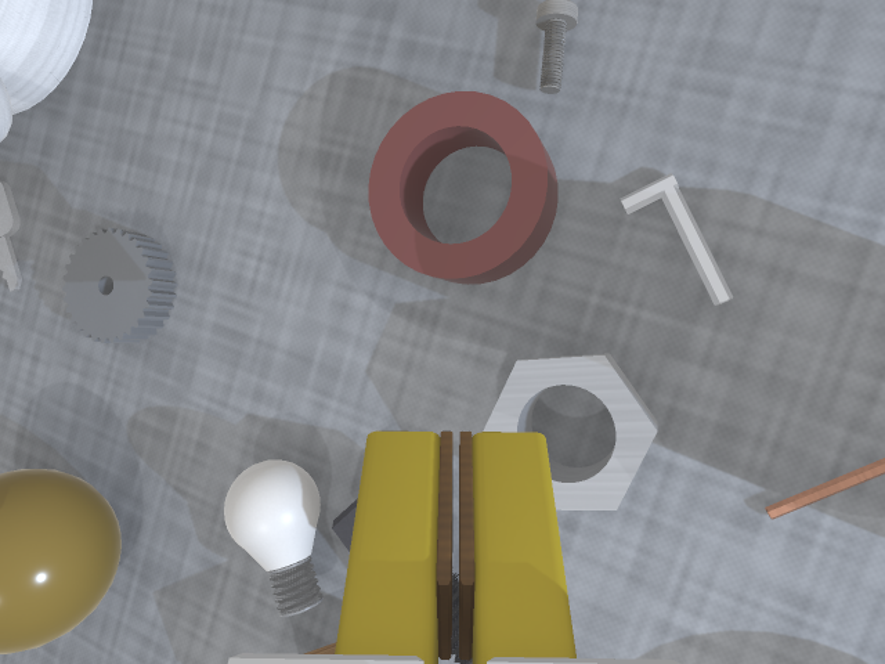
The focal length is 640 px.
Centering the tool tip on the bulb at (x=278, y=529) calls for a sideways translation of 2.0 inches to the left.
From the fingertips, the nearer of the ball at (x=51, y=555) and the key at (x=6, y=231) is the ball.
With respect to the gripper tips, the lateral displacement of the roll of tape at (x=422, y=155) is 0.4 inches to the left.
To center on the hex key at (x=685, y=230), the arm must translate right.
Checking the bolt at (x=555, y=39) against the driver bit at (x=827, y=489), the one nearer my gripper is the driver bit.
